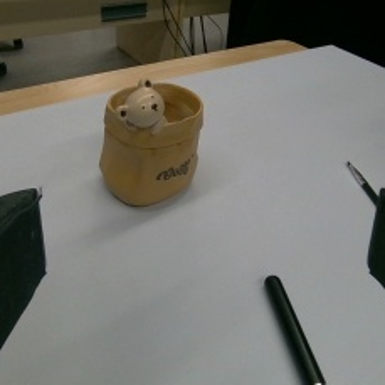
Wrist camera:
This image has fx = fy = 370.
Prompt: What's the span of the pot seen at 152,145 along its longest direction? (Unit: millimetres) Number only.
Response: 105

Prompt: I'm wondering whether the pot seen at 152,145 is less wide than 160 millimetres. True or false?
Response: true

